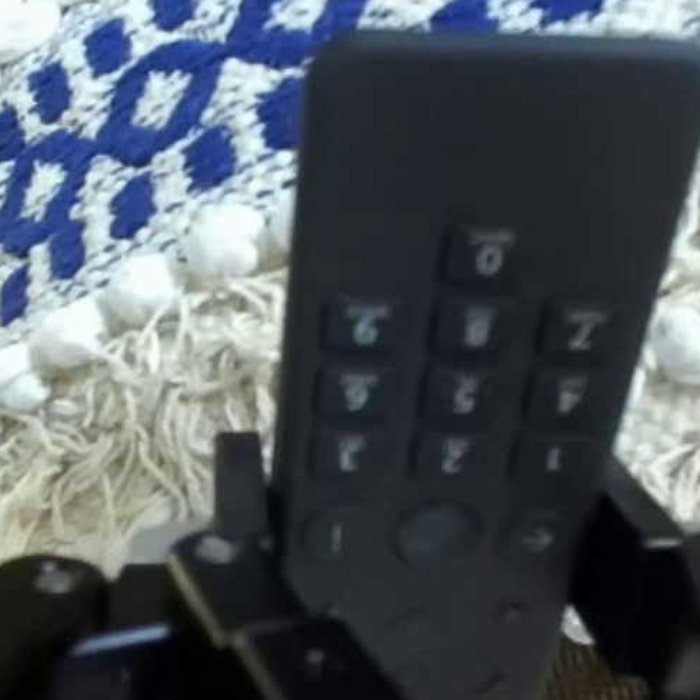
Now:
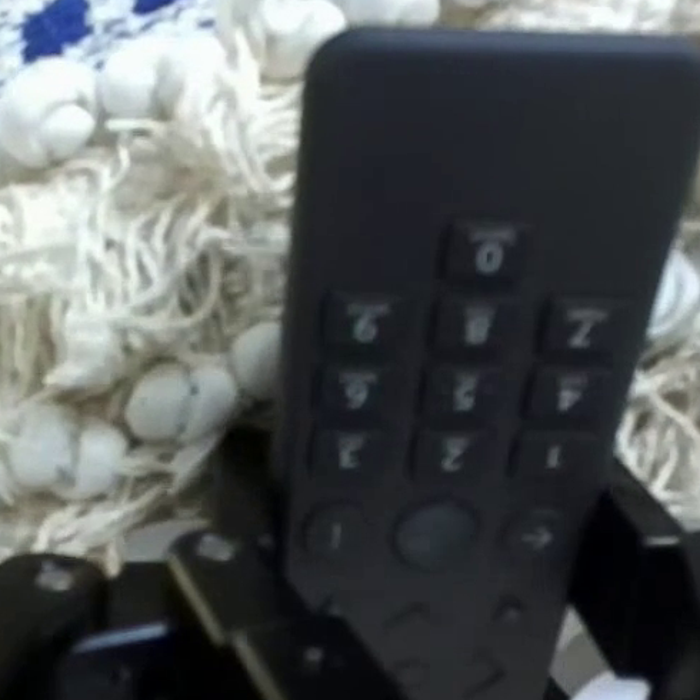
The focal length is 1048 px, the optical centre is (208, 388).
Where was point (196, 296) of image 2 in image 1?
hidden
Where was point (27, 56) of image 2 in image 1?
[268, 140]
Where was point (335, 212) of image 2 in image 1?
moved
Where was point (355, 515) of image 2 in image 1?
moved
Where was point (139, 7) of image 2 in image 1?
hidden
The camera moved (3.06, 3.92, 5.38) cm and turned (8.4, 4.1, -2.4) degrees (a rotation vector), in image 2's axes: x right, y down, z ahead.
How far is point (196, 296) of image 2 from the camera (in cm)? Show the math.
In image 1: hidden, so can't triangulate
Depth by eye ≈ 15.1 cm
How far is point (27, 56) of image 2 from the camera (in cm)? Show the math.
In image 1: (268, 140)
Lens distortion: small
Corrected for the turn = (268, 140) rotated by (-8.4, -4.1, 2.4) degrees = (199, 299)
Disparity in y = 299 - 56 = 243 px
Pixels from centre = 299 - 388 = -89 px
Depth = (focal length · move down - pixels from centre · move ahead) / disparity = (1048 · 3.92 - (-89) · 5.38) / 243 = (4108.16 - (-478.82)) / 243 = 4586.98 / 243 = 18.9 cm
